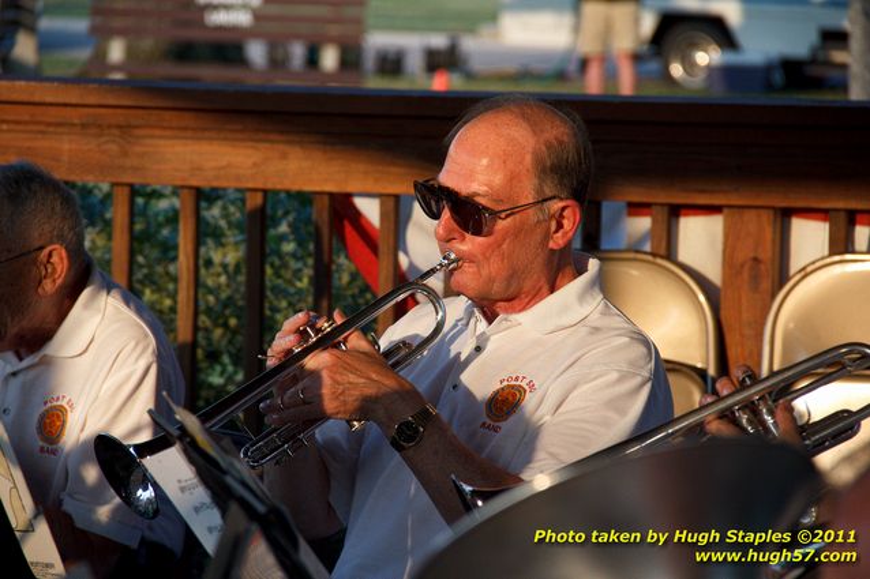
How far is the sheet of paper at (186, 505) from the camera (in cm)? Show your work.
Endpoints: (148, 457), (215, 550)
True size ~ 24.5 cm
Size in the image = sqrt((215 - 148)**2 + (550 - 457)**2) = 115 px
Focal length ~ 2770 px
Depth = focal length * true size / size in the image = 2770 * 24.5 / 115 = 590.1 cm
